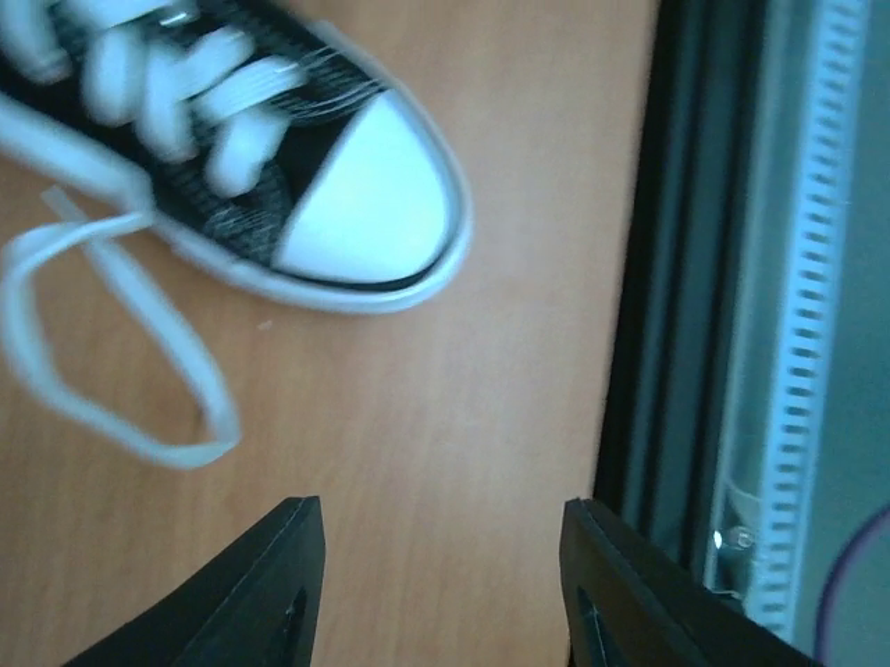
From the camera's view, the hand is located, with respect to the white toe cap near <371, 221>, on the right.
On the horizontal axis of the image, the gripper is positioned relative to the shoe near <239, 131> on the right.
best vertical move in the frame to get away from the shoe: down
